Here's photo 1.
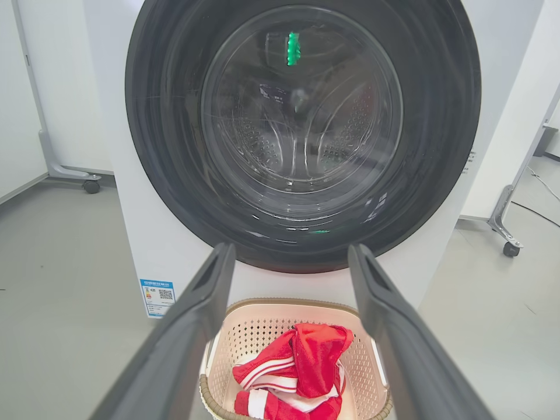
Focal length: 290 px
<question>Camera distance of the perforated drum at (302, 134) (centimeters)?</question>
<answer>44.9</answer>
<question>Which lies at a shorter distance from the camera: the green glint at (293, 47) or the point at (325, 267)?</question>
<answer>green glint at (293, 47)</answer>
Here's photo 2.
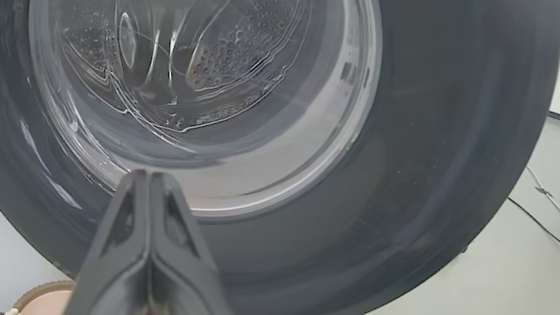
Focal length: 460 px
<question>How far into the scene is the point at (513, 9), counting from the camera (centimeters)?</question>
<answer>28.8</answer>
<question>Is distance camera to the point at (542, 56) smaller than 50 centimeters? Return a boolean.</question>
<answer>True</answer>
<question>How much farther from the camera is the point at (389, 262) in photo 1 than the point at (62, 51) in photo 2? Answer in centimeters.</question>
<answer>9.2</answer>
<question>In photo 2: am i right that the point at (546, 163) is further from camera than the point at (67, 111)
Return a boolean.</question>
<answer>True</answer>
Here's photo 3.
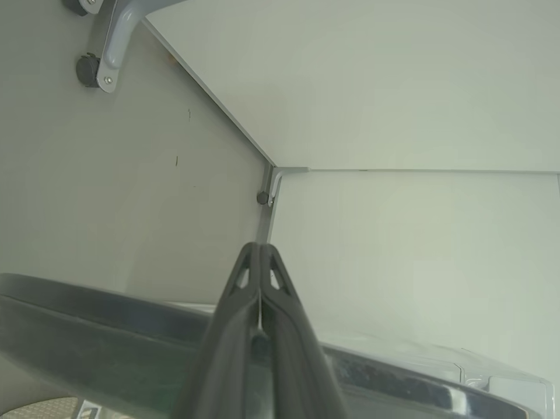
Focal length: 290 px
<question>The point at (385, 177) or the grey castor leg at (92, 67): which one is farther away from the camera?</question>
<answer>point at (385, 177)</answer>
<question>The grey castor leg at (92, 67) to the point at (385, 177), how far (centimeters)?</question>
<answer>95.8</answer>
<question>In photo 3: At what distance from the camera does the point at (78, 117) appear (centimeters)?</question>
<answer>52.5</answer>
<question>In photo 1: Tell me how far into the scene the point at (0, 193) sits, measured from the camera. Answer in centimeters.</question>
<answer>91.1</answer>
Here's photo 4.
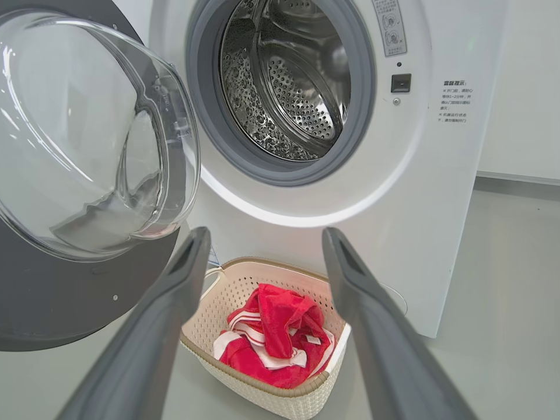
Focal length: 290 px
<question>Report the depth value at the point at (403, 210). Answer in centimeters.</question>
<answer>42.2</answer>
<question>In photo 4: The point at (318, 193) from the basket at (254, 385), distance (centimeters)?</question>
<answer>31.3</answer>
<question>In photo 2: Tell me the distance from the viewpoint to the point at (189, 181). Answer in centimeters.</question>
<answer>50.6</answer>
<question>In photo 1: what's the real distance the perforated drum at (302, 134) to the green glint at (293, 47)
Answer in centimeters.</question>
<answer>11.8</answer>
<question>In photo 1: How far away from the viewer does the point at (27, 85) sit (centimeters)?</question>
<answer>96.3</answer>
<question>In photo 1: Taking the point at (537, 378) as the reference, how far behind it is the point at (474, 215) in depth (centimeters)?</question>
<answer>54.2</answer>
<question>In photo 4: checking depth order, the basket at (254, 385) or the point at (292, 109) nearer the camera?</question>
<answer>basket at (254, 385)</answer>
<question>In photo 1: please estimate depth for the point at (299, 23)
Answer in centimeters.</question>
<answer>37.3</answer>
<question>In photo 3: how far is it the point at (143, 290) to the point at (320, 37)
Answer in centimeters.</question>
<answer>68.9</answer>
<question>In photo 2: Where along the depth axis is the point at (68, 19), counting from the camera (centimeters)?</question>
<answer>40.5</answer>
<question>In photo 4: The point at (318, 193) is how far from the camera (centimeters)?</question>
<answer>49.3</answer>
